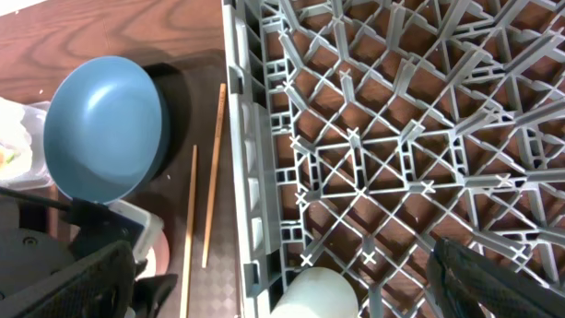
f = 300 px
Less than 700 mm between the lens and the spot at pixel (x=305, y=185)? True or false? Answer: true
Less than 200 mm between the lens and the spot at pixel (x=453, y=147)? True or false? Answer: false
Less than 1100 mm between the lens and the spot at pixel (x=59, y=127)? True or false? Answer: true
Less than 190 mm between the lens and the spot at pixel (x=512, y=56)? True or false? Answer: false
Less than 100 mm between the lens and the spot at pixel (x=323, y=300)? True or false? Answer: false
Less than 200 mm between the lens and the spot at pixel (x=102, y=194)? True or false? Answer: false
